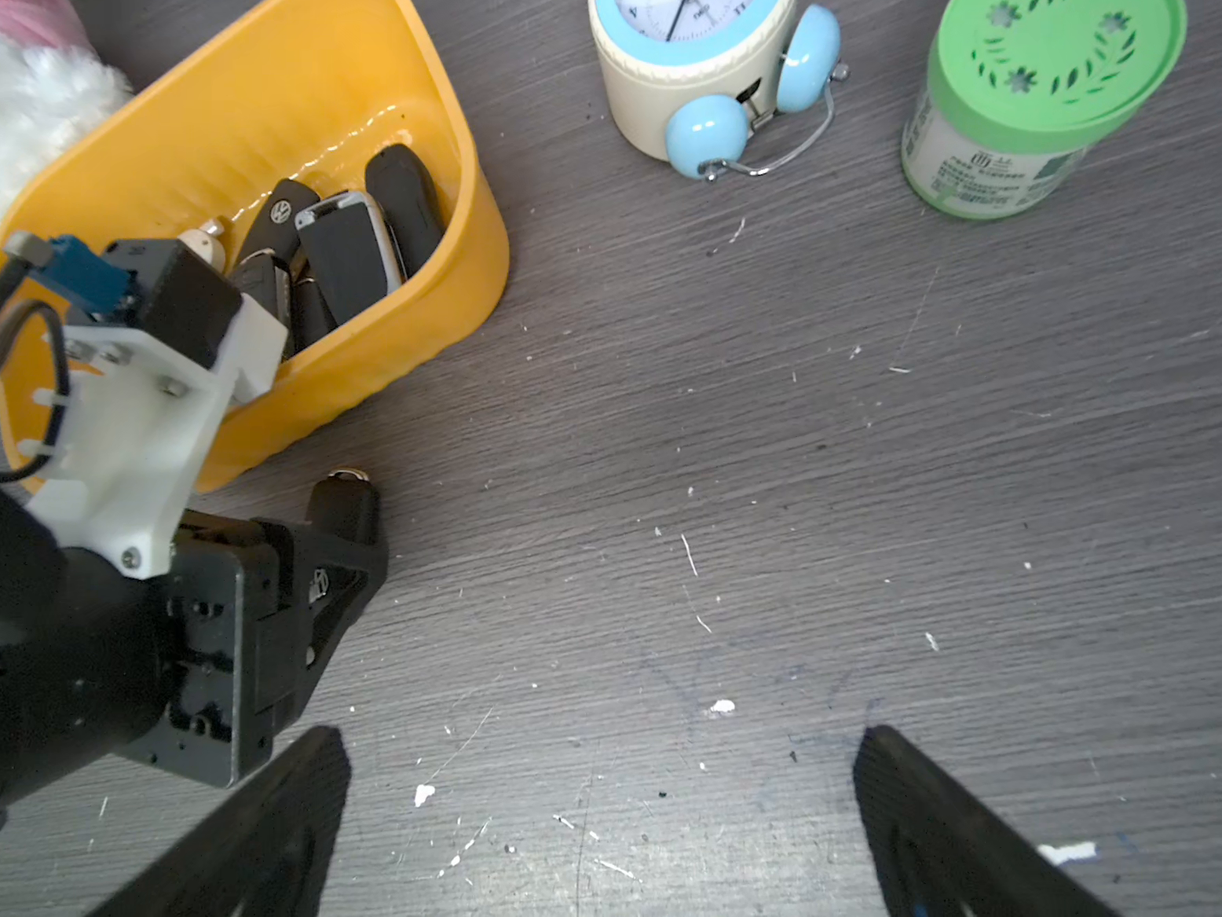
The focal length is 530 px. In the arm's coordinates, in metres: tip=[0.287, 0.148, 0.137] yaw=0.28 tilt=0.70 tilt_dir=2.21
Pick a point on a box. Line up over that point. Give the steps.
Box: at (277, 81)
Spot straight below the gripper: (707, 641)
Error right in the picture ≈ -0.190 m
Error up in the picture ≈ 0.236 m
Picture right, in the arm's axes = (cos(yaw), sin(yaw)) = (cos(0.28), sin(0.28)) = (0.961, 0.276)
Picture up, in the arm's axes = (-sin(yaw), cos(yaw)) = (-0.276, 0.961)
Move = error right × picture right + error up × picture up = -0.190 × (0.961, 0.276) + 0.236 × (-0.276, 0.961) = (-0.248, 0.174) m
Goal = tip + move = (0.287, 0.148) + (-0.248, 0.174) = (0.039, 0.322) m
Length of the move = √((-0.248)² + 0.174²) = 0.303 m
Lined up already (within 0.02 m)? 0.303 ≥ 0.02, so no
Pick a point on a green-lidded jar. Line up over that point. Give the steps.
Green-lidded jar: at (1026, 96)
Spot straight below the gripper: (707, 641)
Error right in the picture ≈ 0.110 m
Error up in the picture ≈ 0.167 m
Picture right, in the arm's axes = (cos(yaw), sin(yaw)) = (cos(0.28), sin(0.28)) = (0.961, 0.276)
Picture up, in the arm's axes = (-sin(yaw), cos(yaw)) = (-0.276, 0.961)
Move = error right × picture right + error up × picture up = 0.110 × (0.961, 0.276) + 0.167 × (-0.276, 0.961) = (0.060, 0.191) m
Goal = tip + move = (0.287, 0.148) + (0.060, 0.191) = (0.347, 0.339) m
Length of the move = √(0.060² + 0.191²) = 0.200 m
Lined up already (within 0.02 m)? 0.200 ≥ 0.02, so no
